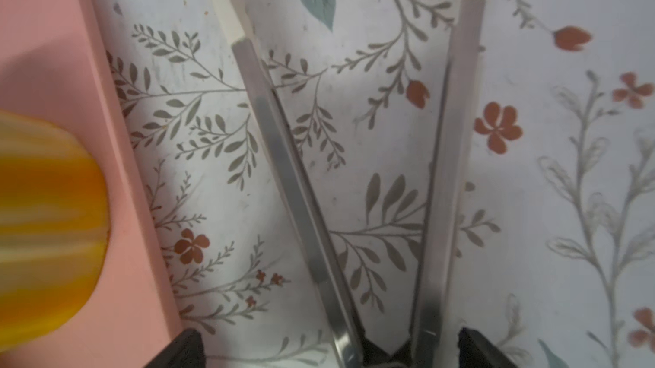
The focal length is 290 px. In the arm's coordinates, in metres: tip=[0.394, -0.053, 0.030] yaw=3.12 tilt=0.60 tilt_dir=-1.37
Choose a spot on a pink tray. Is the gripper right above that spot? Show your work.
Pink tray: at (11, 40)
Going straight down, the gripper lands at: (334, 333)
Offset right in the image ≈ -0.153 m
Offset up in the image ≈ 0.118 m
Image right, in the arm's axes = (cos(yaw), sin(yaw)) = (cos(3.12), sin(3.12)) = (-1.000, 0.022)
Image up, in the arm's axes = (-sin(yaw), cos(yaw)) = (-0.022, -1.000)
Move = offset right * image right + offset up * image up = -0.153 * (-1.000, 0.022) + 0.118 * (-0.022, -1.000) = (0.150, -0.121) m
Goal = tip + move = (0.394, -0.053) + (0.150, -0.121) = (0.544, -0.174) m
Distance to move = sqrt(0.150^2 + (-0.121)^2) = 0.193 m
Lined up (within 0.02 m)? 0.193 >= 0.02, so no
